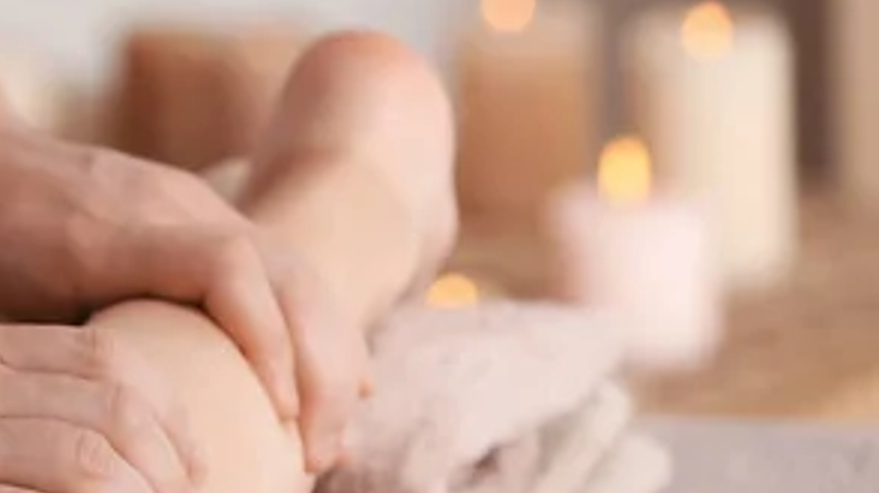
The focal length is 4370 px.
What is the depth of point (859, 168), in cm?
277.8
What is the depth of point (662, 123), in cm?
241.4
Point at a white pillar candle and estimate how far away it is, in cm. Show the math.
Position in the image: (722, 126)
Edge pixels: (686, 10), (769, 279)
Apparent size = sqrt((769 - 686)**2 + (279 - 10)**2) = 282 px
Actual size ~ 15.5 cm
Distance = focal length * actual size / apparent size = 4370 * 15.5 / 282 = 240.2 cm
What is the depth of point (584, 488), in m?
1.667
